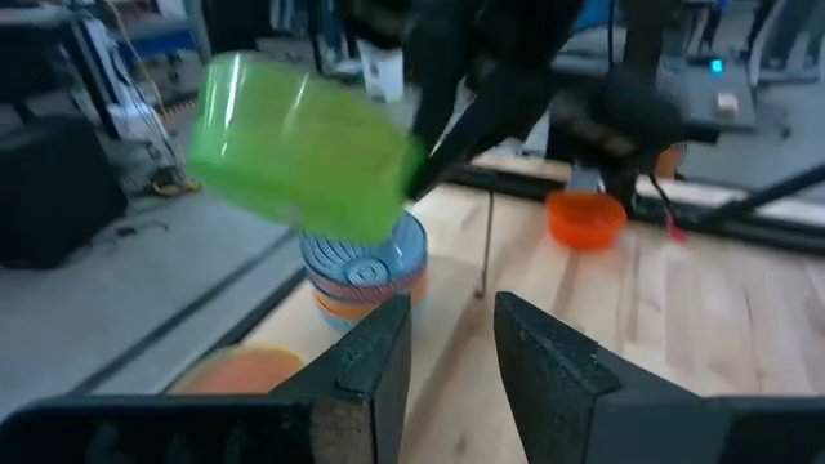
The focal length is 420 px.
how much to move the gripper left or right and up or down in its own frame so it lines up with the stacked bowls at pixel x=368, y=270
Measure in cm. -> 5.4 to the left; 9.9 down
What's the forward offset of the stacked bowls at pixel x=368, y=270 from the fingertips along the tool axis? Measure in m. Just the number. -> 0.242
